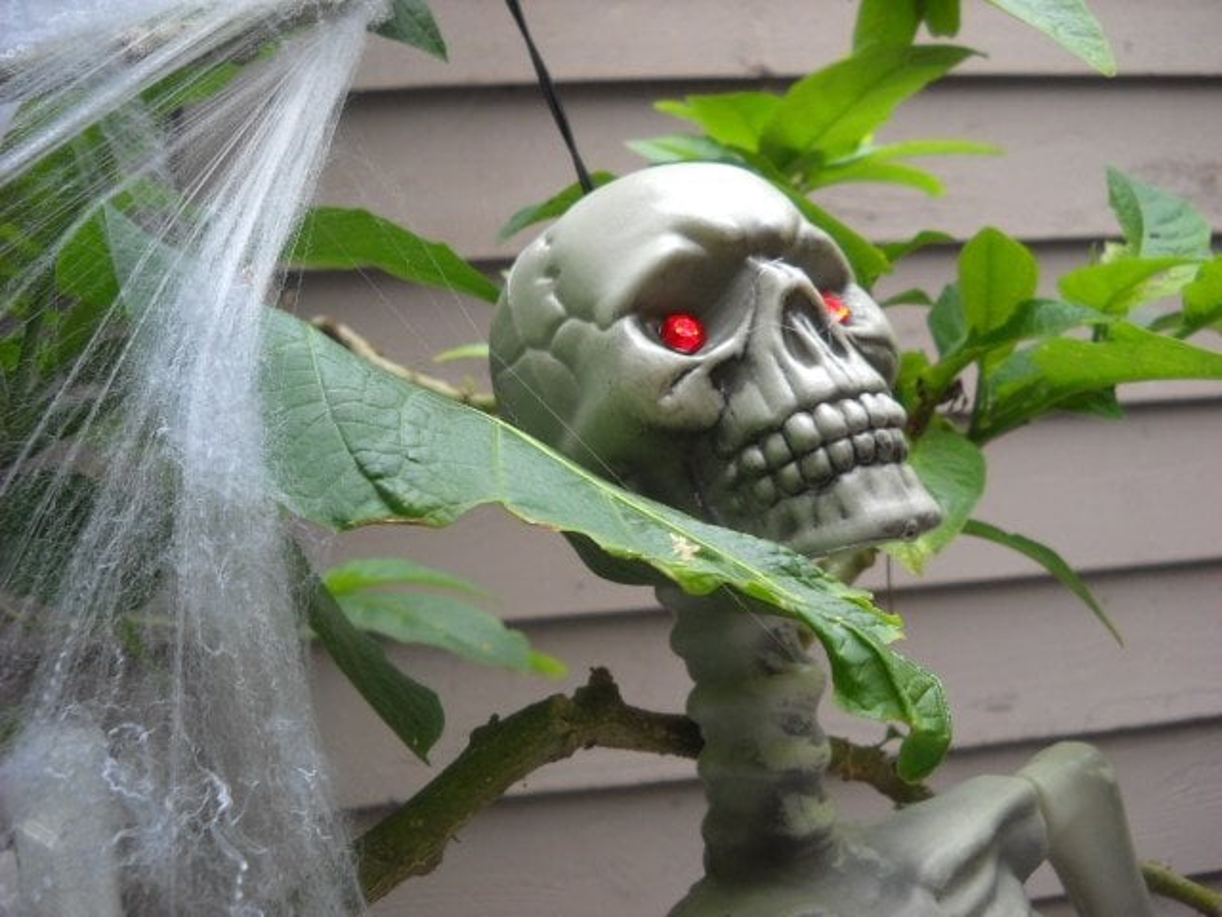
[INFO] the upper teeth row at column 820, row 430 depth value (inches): 24.8
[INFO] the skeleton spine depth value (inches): 27.3
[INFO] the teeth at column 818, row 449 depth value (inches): 24.8
